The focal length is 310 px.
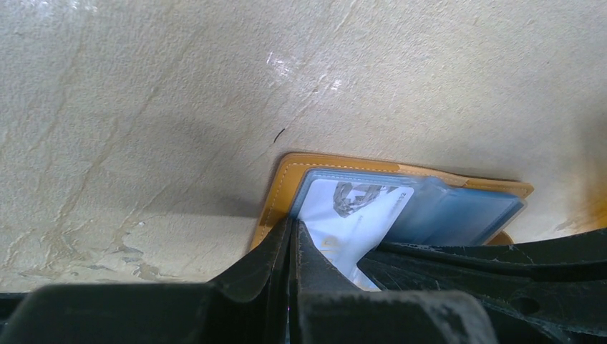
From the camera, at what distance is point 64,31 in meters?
0.078

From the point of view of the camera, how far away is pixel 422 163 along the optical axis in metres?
0.151

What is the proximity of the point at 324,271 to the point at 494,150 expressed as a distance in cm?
12.5

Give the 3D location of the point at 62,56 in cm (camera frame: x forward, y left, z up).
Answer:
(8.2, 6.6, 3.2)

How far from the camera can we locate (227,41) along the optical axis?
3.56 inches

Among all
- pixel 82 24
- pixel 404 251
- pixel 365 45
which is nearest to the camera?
pixel 82 24

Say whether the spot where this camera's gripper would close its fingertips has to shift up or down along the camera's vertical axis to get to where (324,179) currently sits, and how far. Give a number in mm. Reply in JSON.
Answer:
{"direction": "up", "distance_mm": 22}

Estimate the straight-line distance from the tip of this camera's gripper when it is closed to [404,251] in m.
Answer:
0.066

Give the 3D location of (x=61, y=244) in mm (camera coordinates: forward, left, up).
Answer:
(128, 103, -29)

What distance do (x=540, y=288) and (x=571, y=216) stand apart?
0.546ft

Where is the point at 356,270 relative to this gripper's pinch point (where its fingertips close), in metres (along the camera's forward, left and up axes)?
(0.038, -0.037, -0.034)

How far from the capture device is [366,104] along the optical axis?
118 mm

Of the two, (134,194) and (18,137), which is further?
(134,194)

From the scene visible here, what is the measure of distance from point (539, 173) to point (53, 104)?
0.781 feet

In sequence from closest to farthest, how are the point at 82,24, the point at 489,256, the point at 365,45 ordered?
the point at 82,24, the point at 365,45, the point at 489,256

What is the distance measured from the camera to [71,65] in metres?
0.084

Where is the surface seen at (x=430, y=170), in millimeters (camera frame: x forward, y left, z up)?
(155, -62, 2)

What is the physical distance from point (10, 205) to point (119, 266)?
0.173 feet

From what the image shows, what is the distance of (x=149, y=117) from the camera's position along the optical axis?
0.328 feet

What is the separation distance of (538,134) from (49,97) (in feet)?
0.683

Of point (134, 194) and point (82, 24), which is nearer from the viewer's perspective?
point (82, 24)

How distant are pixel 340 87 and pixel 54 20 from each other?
8.3 cm

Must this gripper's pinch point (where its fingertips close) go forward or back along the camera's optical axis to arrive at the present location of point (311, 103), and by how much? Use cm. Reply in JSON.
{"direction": "back", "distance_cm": 3.6}

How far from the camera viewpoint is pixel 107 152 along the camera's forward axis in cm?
10.4

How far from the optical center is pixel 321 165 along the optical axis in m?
0.131

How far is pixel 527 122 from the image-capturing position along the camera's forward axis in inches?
5.91

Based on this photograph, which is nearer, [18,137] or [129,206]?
[18,137]
